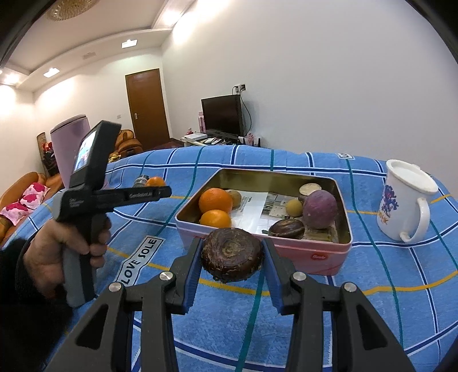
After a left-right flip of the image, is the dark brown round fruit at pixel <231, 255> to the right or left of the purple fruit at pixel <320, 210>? right
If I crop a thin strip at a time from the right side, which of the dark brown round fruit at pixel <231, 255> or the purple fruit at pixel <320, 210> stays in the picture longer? the dark brown round fruit
